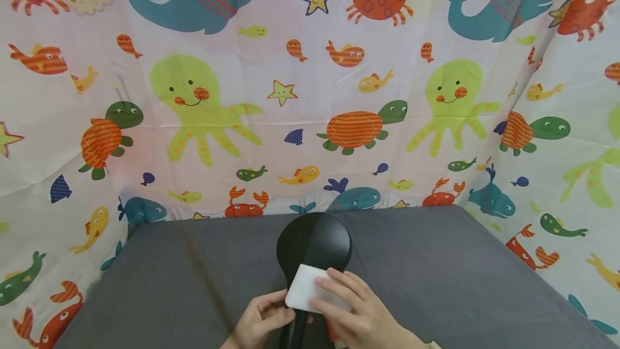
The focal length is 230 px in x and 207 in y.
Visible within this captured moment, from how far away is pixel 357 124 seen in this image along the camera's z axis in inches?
23.42

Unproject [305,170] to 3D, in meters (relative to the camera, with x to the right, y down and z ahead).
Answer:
(-0.010, -0.012, 0.658)

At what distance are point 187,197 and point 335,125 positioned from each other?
1.493 ft

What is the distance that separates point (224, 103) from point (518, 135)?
78.5cm

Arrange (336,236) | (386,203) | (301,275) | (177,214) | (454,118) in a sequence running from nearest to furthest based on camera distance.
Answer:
1. (301,275)
2. (336,236)
3. (454,118)
4. (177,214)
5. (386,203)

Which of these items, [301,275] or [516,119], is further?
[516,119]

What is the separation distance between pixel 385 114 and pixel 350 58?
176 mm

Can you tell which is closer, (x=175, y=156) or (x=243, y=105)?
(x=243, y=105)

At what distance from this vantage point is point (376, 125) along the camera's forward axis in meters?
0.607

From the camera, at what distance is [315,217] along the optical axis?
0.424m

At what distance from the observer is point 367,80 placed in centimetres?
53.8

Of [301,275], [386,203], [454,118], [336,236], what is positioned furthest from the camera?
[386,203]

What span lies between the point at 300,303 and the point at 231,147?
42.3 centimetres

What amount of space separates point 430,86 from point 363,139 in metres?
0.209

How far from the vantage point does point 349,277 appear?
0.332 m

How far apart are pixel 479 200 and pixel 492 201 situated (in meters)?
0.081

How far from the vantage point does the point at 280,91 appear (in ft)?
1.706

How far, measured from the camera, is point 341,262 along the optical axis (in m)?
0.350

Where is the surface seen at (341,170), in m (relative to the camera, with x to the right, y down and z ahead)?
(0.093, -0.013, 0.672)

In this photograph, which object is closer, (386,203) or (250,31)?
(250,31)

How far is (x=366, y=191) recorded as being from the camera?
726 millimetres

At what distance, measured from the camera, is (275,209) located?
723 millimetres

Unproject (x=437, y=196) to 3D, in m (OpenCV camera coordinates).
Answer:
(0.426, 0.080, 0.776)
